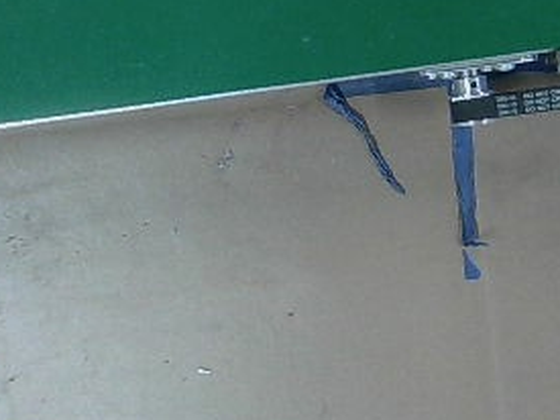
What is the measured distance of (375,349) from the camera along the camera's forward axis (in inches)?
18.85

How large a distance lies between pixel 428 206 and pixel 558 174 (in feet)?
0.216

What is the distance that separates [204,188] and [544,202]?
0.554 feet

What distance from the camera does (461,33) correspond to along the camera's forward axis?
38.9cm

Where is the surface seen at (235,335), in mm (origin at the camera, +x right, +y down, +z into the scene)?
(-23, 63, 484)

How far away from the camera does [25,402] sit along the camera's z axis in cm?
49.6

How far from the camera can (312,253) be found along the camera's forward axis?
1.563 ft

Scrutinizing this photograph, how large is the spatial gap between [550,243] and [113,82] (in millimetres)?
226

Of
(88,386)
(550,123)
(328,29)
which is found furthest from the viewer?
(88,386)

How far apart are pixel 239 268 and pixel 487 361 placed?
0.132m

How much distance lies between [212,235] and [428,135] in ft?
0.390

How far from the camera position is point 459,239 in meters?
0.470

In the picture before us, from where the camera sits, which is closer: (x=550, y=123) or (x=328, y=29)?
(x=328, y=29)

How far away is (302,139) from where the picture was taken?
471mm

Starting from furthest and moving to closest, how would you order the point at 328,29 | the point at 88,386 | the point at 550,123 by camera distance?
the point at 88,386, the point at 550,123, the point at 328,29

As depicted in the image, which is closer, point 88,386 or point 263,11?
point 263,11

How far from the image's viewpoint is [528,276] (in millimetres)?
469

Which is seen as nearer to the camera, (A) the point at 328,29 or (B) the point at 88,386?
(A) the point at 328,29

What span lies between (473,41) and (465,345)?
16.3 cm

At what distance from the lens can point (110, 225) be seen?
48.3 cm

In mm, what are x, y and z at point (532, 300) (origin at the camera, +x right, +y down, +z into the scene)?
(125, 45, 470)

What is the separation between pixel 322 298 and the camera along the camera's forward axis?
0.478 metres

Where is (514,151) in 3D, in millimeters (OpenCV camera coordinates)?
(115, -29, 463)
